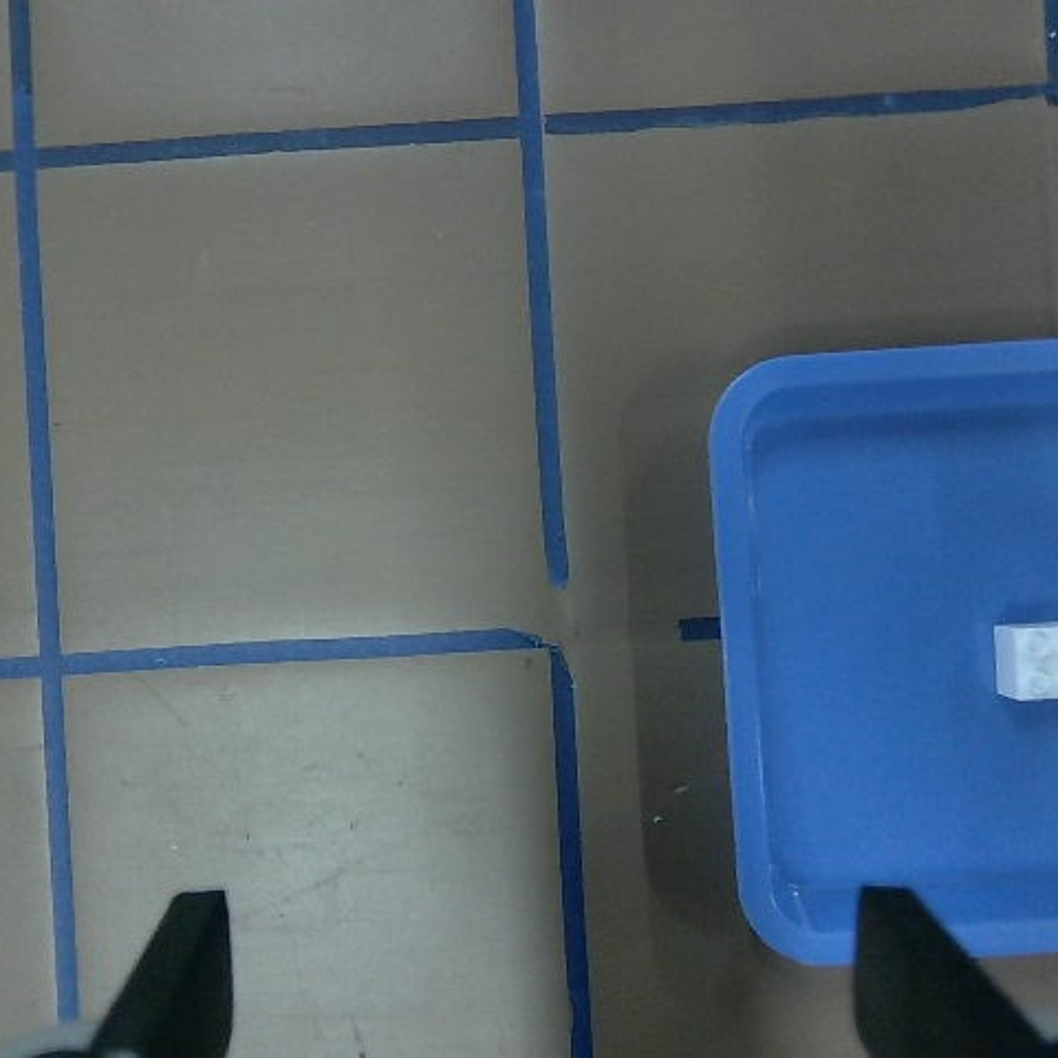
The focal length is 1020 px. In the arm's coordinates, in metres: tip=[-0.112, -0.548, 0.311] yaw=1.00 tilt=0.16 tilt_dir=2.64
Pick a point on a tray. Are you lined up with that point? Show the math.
Tray: pixel (860, 662)
Going straight down, the gripper lands at: (510, 688)
Offset right in the picture ≈ 0.163 m
Offset up in the picture ≈ 0.009 m
Picture right, in the arm's axes = (cos(yaw), sin(yaw)) = (cos(1.00), sin(1.00)) = (0.540, 0.841)
Picture up, in the arm's axes = (-sin(yaw), cos(yaw)) = (-0.841, 0.540)
Move = offset right · picture right + offset up · picture up = 0.163 · (0.540, 0.841) + 0.009 · (-0.841, 0.540) = (0.080, 0.142) m
Target = tip + move = (-0.112, -0.548) + (0.080, 0.142) = (-0.032, -0.406) m
Distance to move = √(0.080² + 0.142²) = 0.163 m
Lined up (within 0.02 m)? 0.163 ≥ 0.02, so no
